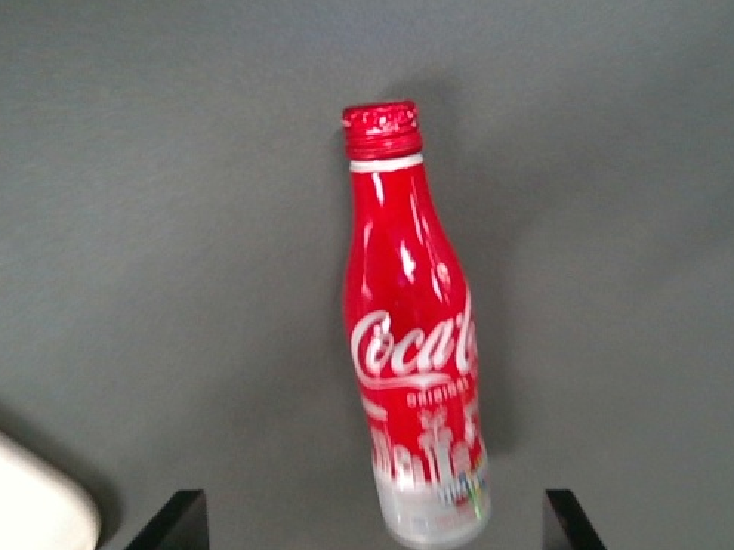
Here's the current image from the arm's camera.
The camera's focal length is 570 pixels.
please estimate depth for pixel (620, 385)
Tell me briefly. Somewhere near 273 mm.
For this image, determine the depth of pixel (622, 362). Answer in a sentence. It's 269 mm away.
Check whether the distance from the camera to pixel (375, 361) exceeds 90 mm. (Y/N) Y
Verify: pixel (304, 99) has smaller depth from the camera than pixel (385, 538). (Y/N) Y
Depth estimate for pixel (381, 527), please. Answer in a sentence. The camera is 299 mm from pixel (381, 527).
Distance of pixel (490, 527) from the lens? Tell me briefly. Somewhere near 300 mm.
